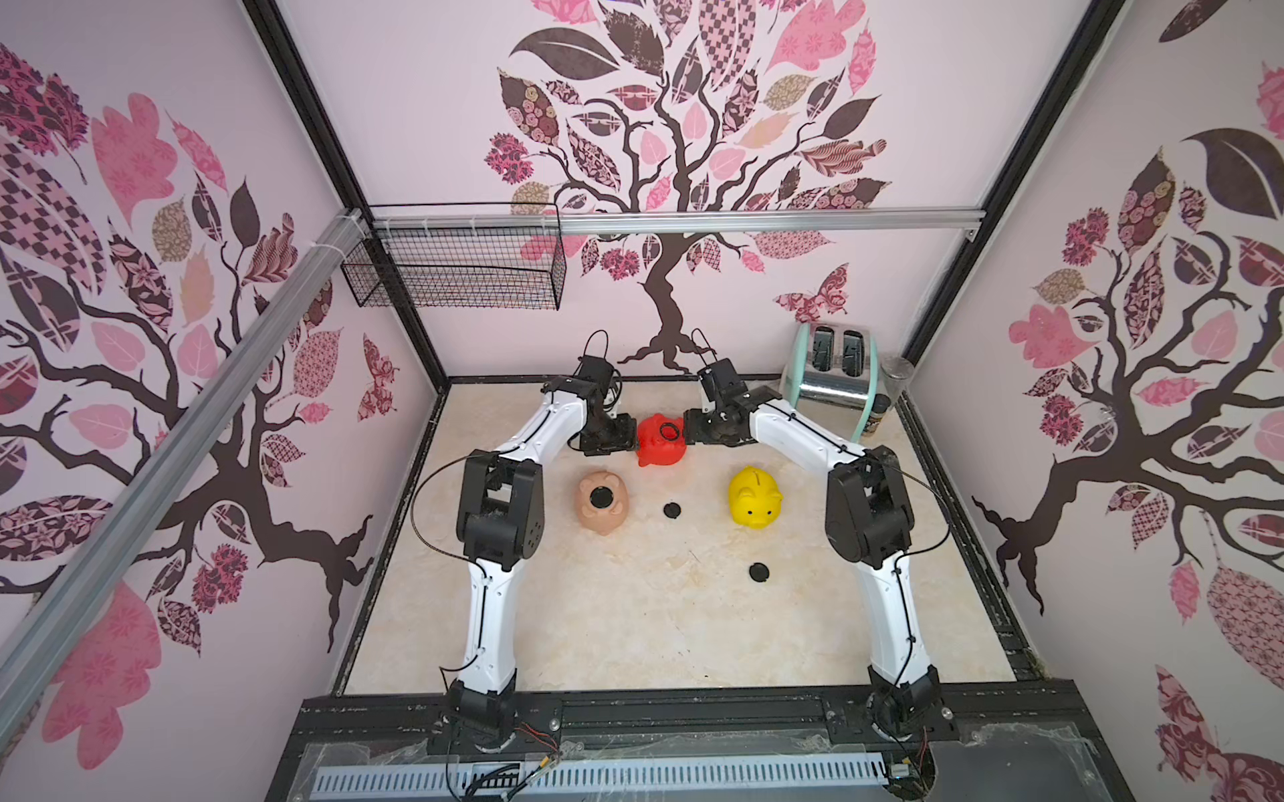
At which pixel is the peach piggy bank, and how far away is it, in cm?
(602, 500), 90.8 cm
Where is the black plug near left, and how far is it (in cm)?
(602, 496), 91.3 cm
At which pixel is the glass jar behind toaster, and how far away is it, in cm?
(896, 373), 104.3 cm
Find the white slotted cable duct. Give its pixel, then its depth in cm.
(619, 772), 71.4 cm
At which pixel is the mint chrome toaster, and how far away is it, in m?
(840, 361), 1.003 m
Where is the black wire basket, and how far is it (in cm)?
(503, 269), 81.5 cm
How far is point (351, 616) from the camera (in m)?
0.899
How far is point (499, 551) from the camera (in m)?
0.597
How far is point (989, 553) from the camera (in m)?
0.980
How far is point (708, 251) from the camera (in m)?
1.031
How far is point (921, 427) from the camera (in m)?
1.201
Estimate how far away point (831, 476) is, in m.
0.583
